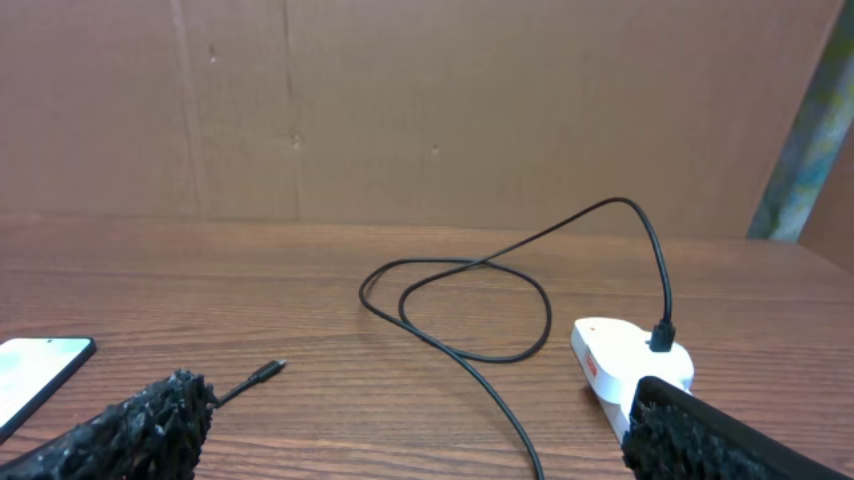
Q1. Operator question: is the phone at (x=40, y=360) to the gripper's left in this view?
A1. Yes

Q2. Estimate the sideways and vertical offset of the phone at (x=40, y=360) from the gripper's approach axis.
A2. 31.1 centimetres left, 16.3 centimetres down

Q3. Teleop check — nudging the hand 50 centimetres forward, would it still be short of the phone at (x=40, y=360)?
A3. No

